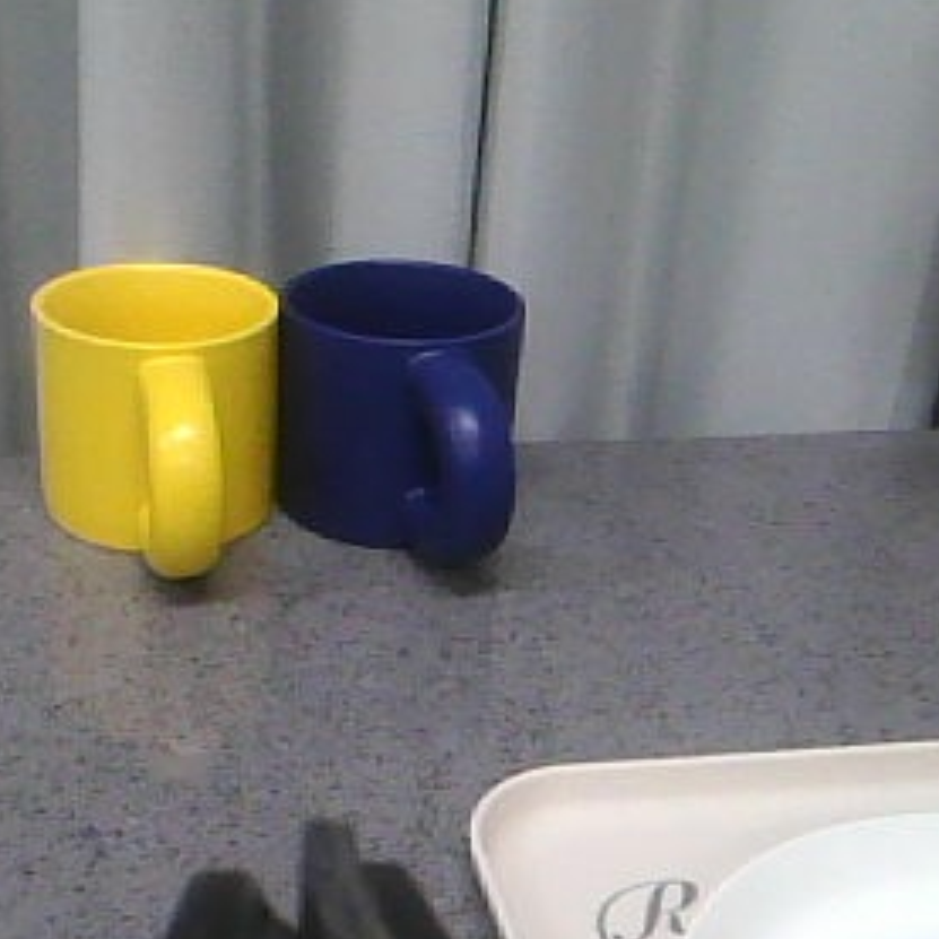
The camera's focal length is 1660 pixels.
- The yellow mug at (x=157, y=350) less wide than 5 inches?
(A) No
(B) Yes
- (B) Yes
